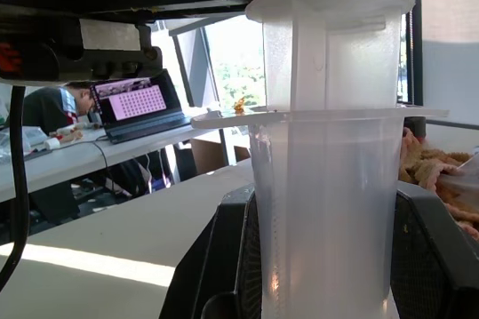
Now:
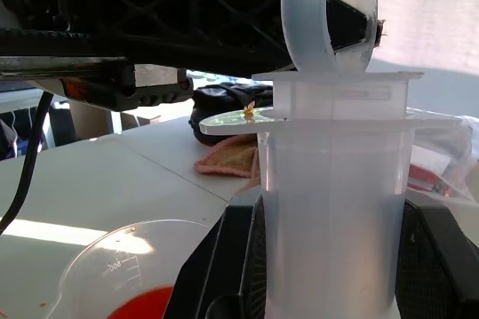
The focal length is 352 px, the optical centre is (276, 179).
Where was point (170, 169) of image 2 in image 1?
hidden
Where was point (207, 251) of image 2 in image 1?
on the gripper
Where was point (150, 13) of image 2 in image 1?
out of view
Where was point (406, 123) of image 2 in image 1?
moved
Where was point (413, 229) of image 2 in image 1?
on the gripper
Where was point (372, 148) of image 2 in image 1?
moved
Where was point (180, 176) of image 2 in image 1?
hidden
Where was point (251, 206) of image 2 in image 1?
on the gripper
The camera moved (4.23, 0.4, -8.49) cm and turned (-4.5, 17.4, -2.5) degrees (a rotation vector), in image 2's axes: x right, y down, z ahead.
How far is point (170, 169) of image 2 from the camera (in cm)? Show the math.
Match in image 1: hidden, so can't triangulate
Estimated depth ~ 55.9 cm
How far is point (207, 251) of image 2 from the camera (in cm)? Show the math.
Match in image 1: it moves with the camera, so can't triangulate
Estimated depth ~ 7.0 cm
